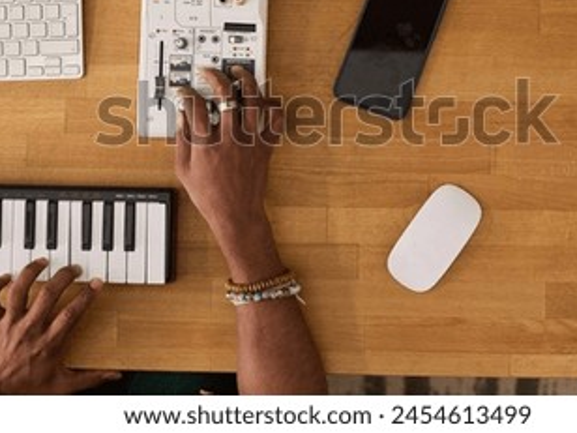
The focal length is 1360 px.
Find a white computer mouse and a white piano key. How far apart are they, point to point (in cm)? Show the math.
White computer mouse: at (433, 238), depth ≈ 132.7 cm
White piano key: at (156, 244), depth ≈ 133.4 cm
Gap across the image ≈ 27.2 cm
Depth gap = 133.4 - 132.7 = 0.7 cm
Distance = √(gap across the image² + depth gap²) = √(27.2² + 0.7²) = 27.2 cm
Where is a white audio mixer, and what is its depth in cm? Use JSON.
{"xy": [197, 23], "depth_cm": 133.7}
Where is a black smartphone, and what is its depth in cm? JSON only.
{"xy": [394, 34], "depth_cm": 133.8}
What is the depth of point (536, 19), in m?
1.337
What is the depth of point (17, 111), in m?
1.360
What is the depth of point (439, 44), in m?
1.340
